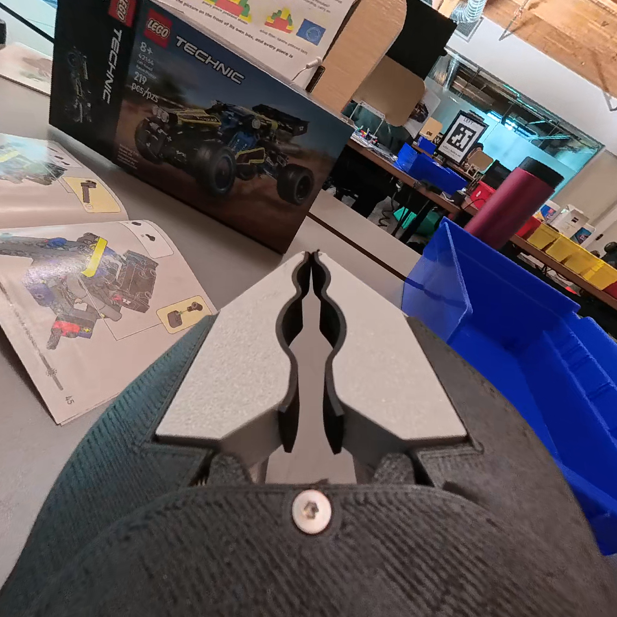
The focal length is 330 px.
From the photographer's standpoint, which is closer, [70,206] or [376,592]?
[376,592]

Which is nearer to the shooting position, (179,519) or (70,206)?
(179,519)

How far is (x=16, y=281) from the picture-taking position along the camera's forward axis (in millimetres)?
163

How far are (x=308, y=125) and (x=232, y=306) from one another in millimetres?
235

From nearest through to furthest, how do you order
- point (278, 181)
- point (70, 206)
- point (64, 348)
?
point (64, 348) < point (70, 206) < point (278, 181)

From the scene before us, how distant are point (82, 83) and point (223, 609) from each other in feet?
1.246

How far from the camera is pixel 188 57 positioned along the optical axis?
0.252 m

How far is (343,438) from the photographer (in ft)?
0.261

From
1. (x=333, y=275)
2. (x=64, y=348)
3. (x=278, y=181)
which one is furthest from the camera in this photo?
(x=278, y=181)

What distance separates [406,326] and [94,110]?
347mm

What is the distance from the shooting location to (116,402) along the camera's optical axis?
72 mm

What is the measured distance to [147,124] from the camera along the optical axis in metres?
0.285

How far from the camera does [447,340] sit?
0.203m

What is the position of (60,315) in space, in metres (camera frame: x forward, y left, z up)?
(0.168, 0.124, -0.002)

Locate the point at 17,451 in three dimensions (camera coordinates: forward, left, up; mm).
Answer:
(133, 112, -54)

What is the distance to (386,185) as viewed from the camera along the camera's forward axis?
169.3 centimetres

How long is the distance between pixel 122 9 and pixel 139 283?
22.6cm

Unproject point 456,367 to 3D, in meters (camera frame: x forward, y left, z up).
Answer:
(0.080, -0.036, -0.014)

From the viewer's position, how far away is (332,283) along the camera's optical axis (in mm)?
109

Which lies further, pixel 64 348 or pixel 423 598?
pixel 64 348

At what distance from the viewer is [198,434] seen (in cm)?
6.7

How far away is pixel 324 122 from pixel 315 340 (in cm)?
18.6

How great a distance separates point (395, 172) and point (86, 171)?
1468 millimetres
